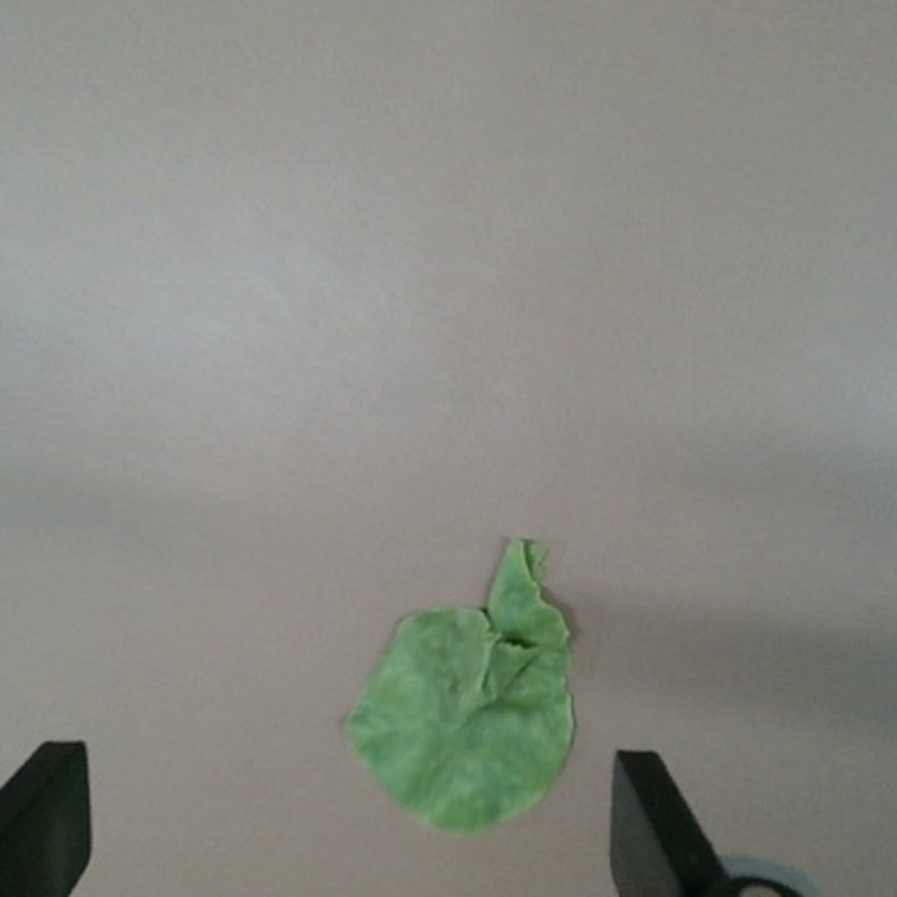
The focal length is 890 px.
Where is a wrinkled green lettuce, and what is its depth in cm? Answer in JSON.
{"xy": [459, 723], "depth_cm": 43.1}
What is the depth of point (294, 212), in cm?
42.6
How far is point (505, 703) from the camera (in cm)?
42.5
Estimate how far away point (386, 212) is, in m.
0.420
